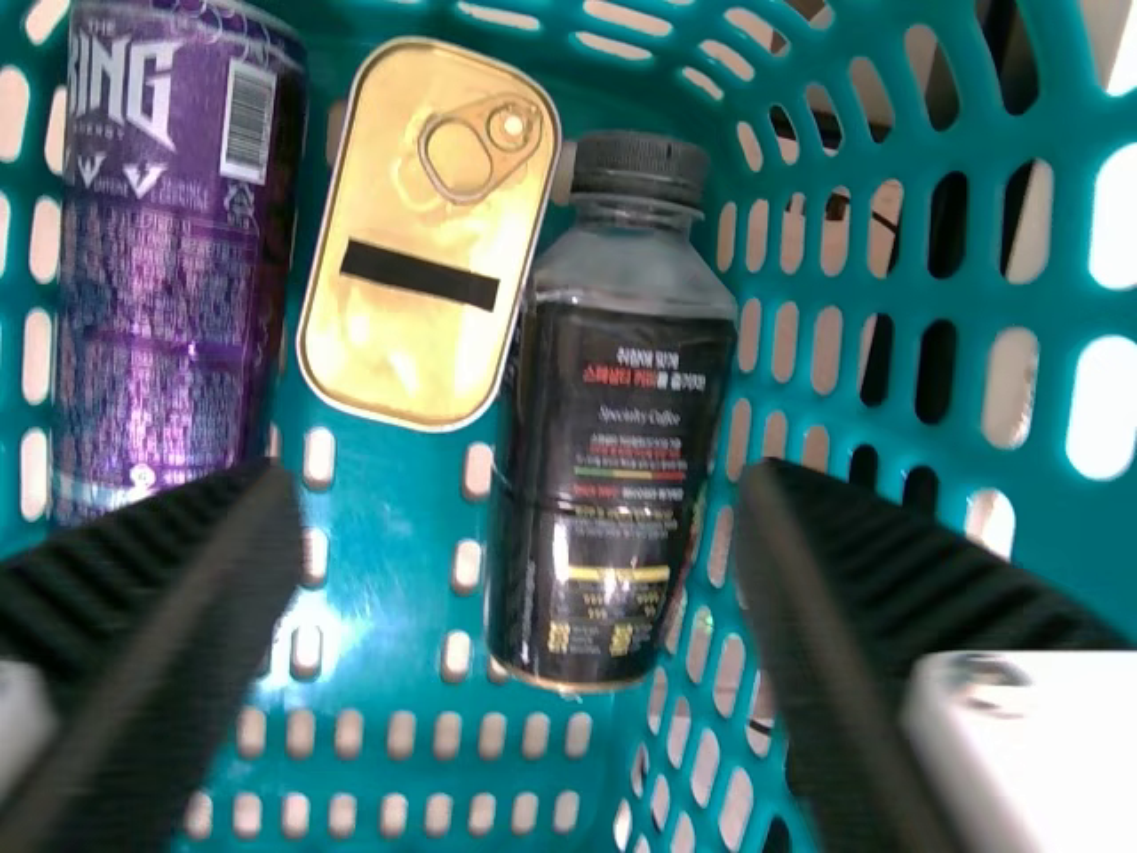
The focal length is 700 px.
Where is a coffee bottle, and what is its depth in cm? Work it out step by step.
Pixel: (613, 436)
Endpoints: (554, 689), (661, 136)
Apparent span = sqrt((661 - 554)^2 + (689 - 136)^2) = 563 px
Real span: about 15.7 cm
Depth = focal length * real span / apparent span = 700 * 15.7 / 563 = 19.5 cm
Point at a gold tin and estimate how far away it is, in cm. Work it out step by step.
Pixel: (427, 231)
Endpoints: (385, 419), (470, 52)
Apparent span = sqrt((470 - 385)^2 + (419 - 52)^2) = 377 px
Real span: about 9.6 cm
Depth = focal length * real span / apparent span = 700 * 9.6 / 377 = 17.8 cm
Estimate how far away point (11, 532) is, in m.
0.182
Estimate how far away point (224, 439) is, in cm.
18.4
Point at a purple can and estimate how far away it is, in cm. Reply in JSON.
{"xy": [169, 267], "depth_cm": 16.3}
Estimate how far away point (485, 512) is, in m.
0.250
